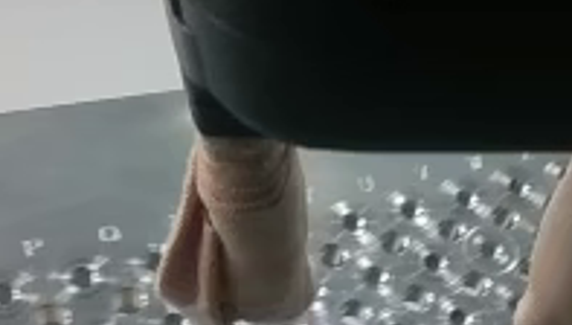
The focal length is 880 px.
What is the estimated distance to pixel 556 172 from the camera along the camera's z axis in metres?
0.294

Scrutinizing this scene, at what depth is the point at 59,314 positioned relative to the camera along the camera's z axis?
24.1 cm

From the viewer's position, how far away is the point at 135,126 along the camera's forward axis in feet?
0.927

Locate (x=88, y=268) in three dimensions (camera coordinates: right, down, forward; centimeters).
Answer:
(-5.5, 3.0, 25.1)

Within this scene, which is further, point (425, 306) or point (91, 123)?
point (91, 123)

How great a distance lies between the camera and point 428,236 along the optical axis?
0.890 feet

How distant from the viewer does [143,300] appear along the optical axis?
247 mm

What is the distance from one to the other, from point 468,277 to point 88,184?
0.385ft

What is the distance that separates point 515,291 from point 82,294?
12.7 centimetres

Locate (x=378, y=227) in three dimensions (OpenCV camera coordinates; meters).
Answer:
(0.029, 0.020, 0.271)

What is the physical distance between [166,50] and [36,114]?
0.049 m

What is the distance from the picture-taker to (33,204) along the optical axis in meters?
0.261

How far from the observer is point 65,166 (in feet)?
0.887

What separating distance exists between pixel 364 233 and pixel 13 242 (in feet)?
0.330

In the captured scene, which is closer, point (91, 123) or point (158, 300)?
point (158, 300)

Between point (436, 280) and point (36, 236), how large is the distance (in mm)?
116

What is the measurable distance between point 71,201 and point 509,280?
0.133m

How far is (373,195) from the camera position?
0.914 feet

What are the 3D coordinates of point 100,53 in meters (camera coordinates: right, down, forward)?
(-0.060, -0.035, 0.300)

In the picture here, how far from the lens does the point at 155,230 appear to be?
261 millimetres
